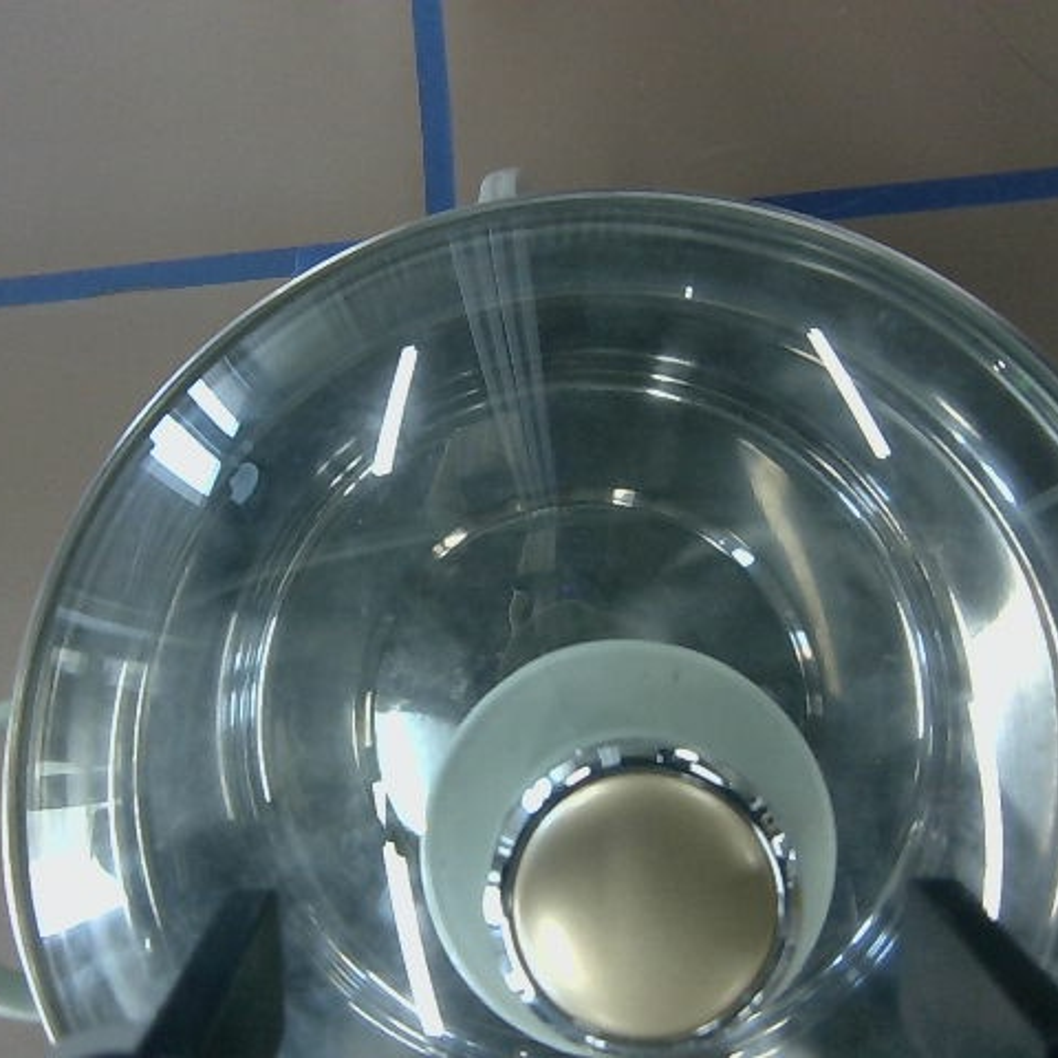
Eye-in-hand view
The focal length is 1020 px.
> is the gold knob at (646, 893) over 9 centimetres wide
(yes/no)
no
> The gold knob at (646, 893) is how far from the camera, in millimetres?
140
